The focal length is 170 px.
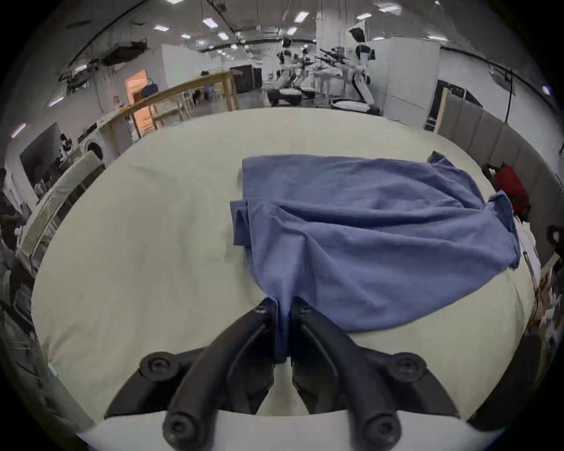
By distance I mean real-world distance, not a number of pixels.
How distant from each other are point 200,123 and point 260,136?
0.457 m

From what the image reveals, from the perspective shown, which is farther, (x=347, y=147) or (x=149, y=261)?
(x=347, y=147)

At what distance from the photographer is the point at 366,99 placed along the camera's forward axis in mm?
1702

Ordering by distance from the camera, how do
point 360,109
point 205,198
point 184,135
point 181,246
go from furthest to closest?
point 360,109, point 184,135, point 205,198, point 181,246

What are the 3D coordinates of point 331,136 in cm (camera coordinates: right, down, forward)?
(13.8, -25.2, 41.1)

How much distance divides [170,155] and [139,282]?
0.388 m

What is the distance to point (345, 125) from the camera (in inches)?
19.74

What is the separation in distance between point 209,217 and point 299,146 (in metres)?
0.258

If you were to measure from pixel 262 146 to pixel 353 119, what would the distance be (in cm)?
51.0

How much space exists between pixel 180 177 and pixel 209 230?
180 mm

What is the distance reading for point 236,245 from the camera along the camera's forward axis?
0.589 ft

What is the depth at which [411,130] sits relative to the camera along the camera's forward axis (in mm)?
605

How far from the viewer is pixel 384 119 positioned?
687 millimetres

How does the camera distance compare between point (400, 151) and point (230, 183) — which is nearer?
point (230, 183)

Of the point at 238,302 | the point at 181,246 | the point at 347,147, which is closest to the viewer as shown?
the point at 238,302

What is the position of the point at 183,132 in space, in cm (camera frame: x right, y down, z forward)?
(-41.1, -39.1, 54.7)

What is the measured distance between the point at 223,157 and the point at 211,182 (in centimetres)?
9.4

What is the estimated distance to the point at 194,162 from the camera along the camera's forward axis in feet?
1.078

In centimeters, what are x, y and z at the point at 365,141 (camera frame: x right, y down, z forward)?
(23.6, -24.1, 39.9)

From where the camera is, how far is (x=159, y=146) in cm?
47.3

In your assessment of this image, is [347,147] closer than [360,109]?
Yes

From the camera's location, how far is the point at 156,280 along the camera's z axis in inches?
5.94

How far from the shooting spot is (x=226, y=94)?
1.188 metres
